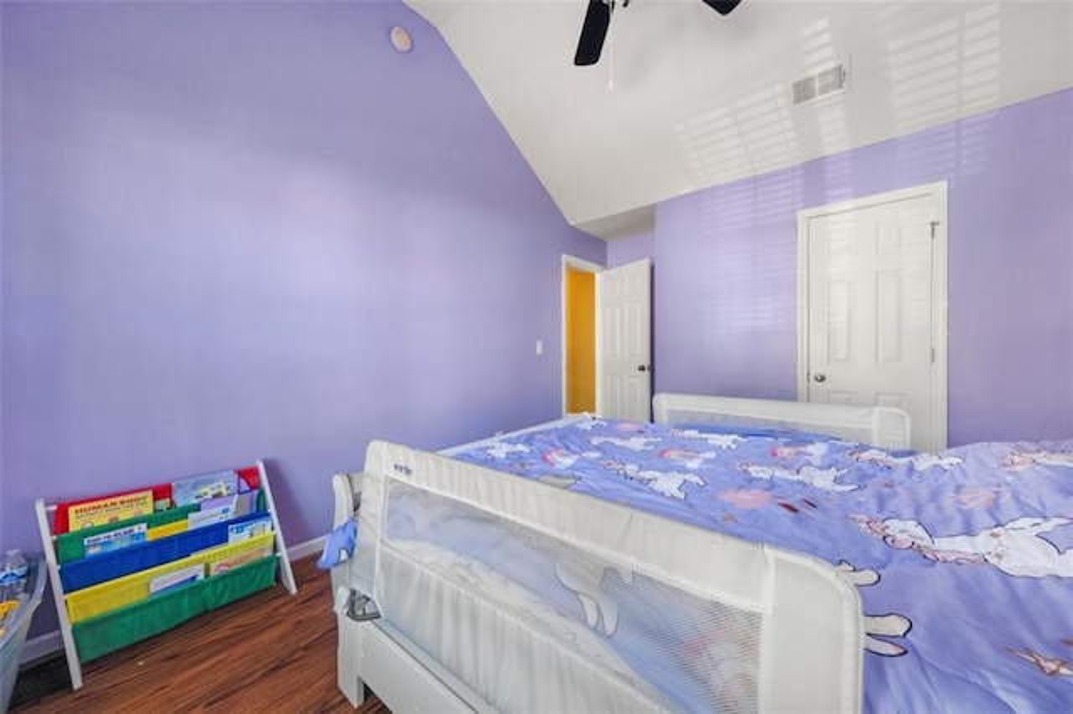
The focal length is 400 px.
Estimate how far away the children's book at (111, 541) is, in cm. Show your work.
Opposite edges: (84, 548), (147, 530)
Physical size: about 23.9 cm
Size in pixels = sqrt((147 - 84)^2 + (548 - 530)^2) = 66 px
Depth = focal length * physical size / size in pixels = 400 * 23.9 / 66 = 144.8 cm
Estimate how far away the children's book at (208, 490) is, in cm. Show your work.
Opposite edges: (172, 495), (238, 481)
Physical size: about 28.5 cm
Size in pixels = sqrt((238 - 172)^2 + (495 - 481)^2) = 67 px
Depth = focal length * physical size / size in pixels = 400 * 28.5 / 67 = 170.1 cm
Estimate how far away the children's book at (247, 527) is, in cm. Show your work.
Opposite edges: (228, 534), (272, 524)
Physical size: about 19.8 cm
Size in pixels = sqrt((272 - 228)^2 + (534 - 524)^2) = 45 px
Depth = focal length * physical size / size in pixels = 400 * 19.8 / 45 = 176.0 cm
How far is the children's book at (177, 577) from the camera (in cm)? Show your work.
Opposite edges: (148, 588), (204, 569)
Physical size: about 22.7 cm
Size in pixels = sqrt((204 - 148)^2 + (588 - 569)^2) = 59 px
Depth = focal length * physical size / size in pixels = 400 * 22.7 / 59 = 153.9 cm
